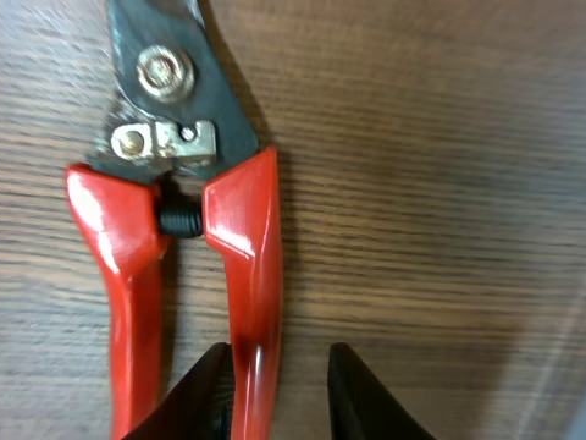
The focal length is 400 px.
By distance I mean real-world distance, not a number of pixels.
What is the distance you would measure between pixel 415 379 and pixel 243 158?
0.296ft

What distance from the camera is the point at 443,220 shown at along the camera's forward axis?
113 mm

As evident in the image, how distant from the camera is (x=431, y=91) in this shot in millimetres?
103

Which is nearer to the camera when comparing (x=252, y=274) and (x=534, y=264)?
(x=252, y=274)

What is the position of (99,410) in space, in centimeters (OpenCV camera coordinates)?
(-6.2, 6.1, 12.4)

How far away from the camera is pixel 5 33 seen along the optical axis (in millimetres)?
93

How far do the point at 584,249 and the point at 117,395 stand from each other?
0.459 feet

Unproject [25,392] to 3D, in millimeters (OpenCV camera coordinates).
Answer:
(-84, 54, 121)

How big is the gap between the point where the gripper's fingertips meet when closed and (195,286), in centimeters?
3.5

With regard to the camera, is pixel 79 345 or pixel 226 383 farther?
pixel 79 345

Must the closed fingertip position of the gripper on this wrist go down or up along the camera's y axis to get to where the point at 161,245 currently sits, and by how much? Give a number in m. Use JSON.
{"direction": "up", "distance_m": 0.028}

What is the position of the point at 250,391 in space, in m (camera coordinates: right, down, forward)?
(-0.011, 0.046, 0.106)

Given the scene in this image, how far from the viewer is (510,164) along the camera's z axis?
0.110m

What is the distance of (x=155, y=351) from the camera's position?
0.354ft

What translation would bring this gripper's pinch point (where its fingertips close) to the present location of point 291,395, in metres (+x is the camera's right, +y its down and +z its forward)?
(0.002, 0.022, 0.032)

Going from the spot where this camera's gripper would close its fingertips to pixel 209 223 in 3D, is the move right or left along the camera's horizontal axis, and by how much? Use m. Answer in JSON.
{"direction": "left", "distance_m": 0.017}

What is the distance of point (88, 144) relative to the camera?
0.332 ft

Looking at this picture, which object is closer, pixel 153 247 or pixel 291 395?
pixel 153 247

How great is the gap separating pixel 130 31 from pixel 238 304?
0.068 meters

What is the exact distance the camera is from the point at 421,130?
10.5cm

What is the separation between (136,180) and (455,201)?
85mm

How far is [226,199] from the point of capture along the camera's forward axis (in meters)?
0.093

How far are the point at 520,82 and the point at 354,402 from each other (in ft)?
0.297

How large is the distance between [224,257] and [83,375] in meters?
0.066

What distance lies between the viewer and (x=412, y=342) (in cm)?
12.4
